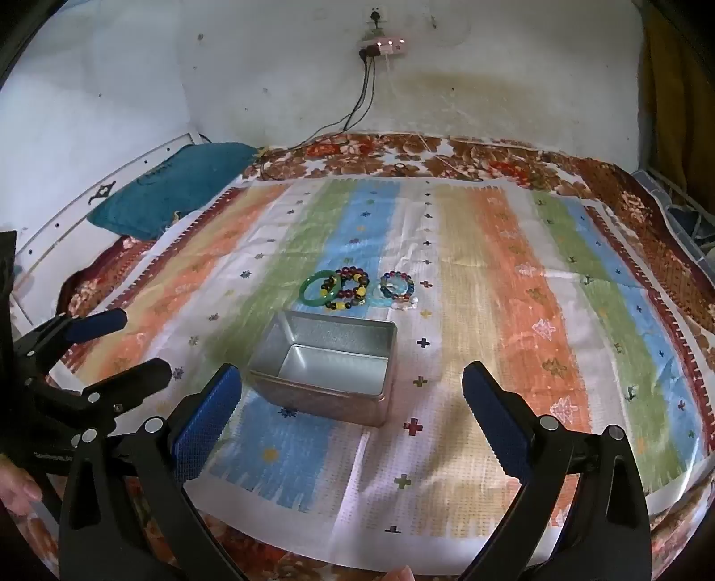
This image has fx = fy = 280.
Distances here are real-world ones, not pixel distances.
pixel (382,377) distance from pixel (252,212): 22.8 inches
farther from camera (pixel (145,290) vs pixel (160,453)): Pixel (145,290)
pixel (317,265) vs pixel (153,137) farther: Pixel (153,137)
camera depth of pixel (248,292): 17.6 inches
